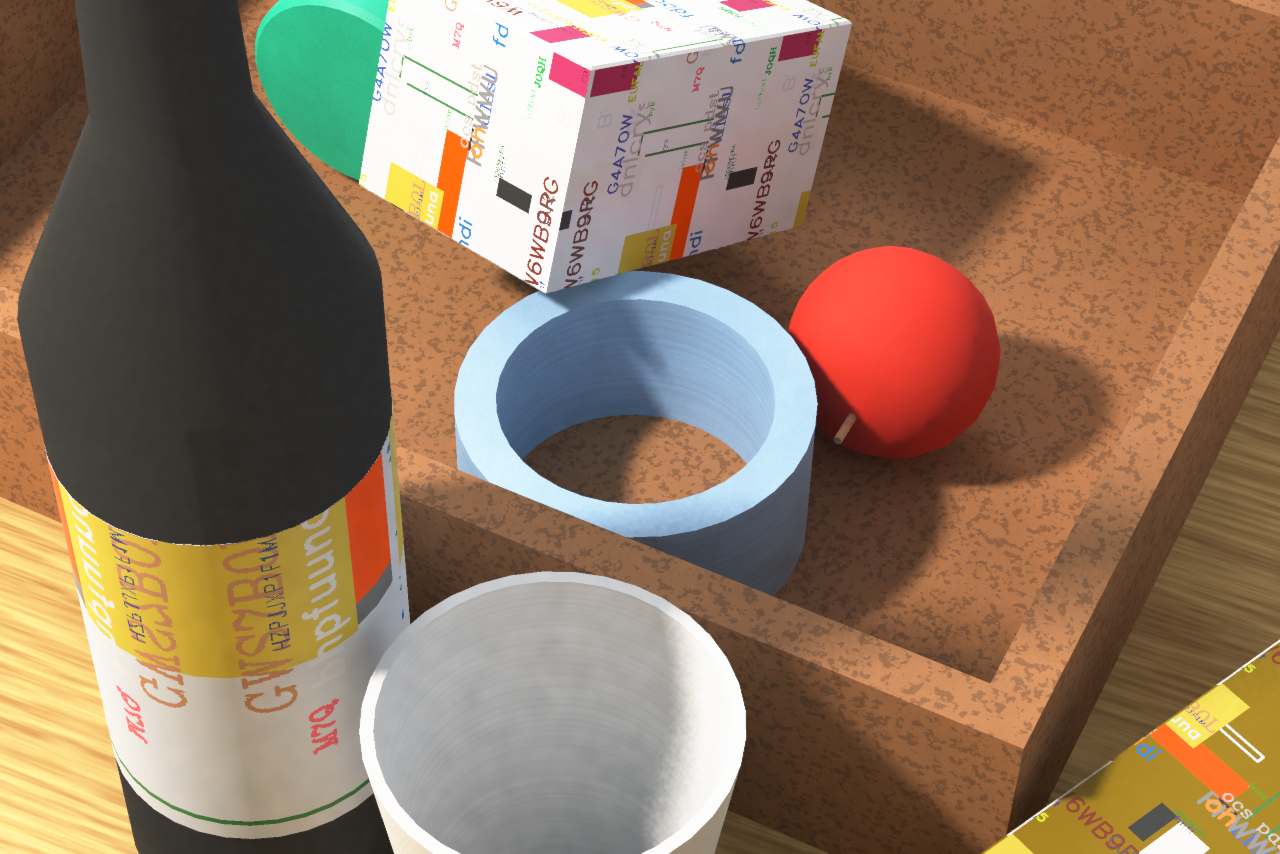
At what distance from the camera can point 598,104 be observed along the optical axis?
0.72 meters

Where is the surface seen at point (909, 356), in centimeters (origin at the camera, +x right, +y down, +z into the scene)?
(7.4, -1.9, 73.5)

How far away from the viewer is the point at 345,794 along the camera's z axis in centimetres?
64.3

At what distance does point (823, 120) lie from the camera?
2.628 feet

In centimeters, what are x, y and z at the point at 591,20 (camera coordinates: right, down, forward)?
(-1.3, -11.3, 74.1)

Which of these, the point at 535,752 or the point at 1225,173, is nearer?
the point at 535,752

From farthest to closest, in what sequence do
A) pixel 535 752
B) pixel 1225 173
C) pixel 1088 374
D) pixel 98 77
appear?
pixel 1225 173
pixel 1088 374
pixel 535 752
pixel 98 77

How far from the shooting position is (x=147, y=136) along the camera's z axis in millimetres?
508

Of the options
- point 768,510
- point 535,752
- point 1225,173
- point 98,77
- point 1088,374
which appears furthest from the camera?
point 1225,173

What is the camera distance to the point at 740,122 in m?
0.77

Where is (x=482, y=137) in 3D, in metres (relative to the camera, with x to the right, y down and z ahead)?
(-0.044, -0.080, 0.740)

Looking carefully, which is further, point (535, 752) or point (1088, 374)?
point (1088, 374)

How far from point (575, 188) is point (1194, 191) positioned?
23.5 centimetres

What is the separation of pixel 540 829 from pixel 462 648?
0.239 feet

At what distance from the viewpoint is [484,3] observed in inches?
28.98

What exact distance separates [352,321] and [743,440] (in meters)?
0.24

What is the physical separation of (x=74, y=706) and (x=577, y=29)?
8.98 inches

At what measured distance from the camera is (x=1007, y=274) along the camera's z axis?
0.83m

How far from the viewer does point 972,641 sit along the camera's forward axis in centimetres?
73.3

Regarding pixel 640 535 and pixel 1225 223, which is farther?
pixel 1225 223

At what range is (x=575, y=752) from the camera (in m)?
0.66

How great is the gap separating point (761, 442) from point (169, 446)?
255 mm

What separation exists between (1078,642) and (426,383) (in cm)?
23.6
